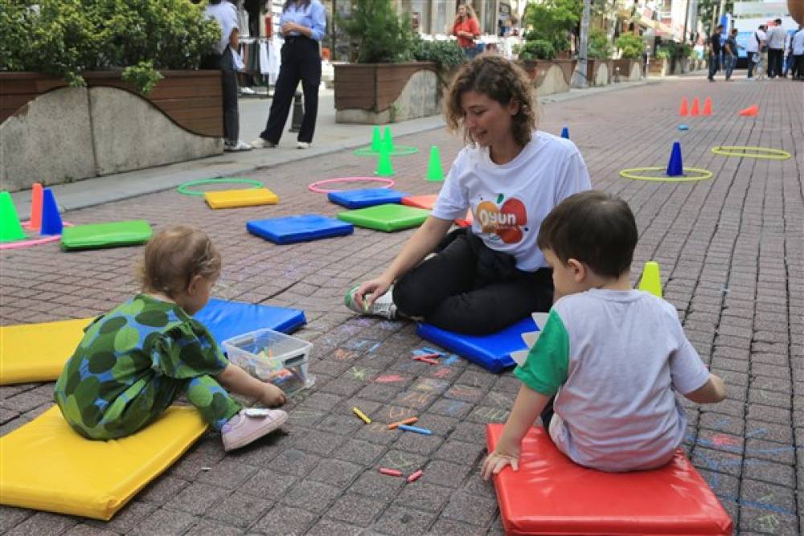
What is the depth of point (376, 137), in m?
11.070
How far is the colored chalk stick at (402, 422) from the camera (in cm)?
295.7
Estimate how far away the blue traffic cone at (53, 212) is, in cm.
595.7
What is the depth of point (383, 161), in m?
8.914
